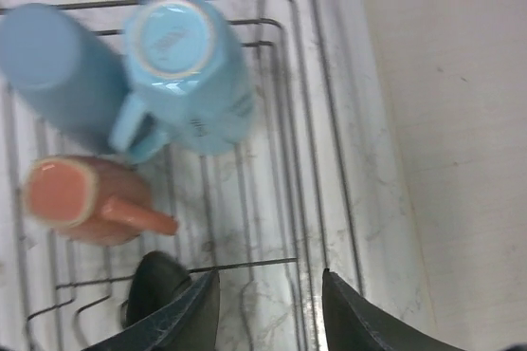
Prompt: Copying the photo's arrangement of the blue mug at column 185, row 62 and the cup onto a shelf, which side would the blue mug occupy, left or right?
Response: right

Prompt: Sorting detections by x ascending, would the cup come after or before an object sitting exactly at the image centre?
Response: before

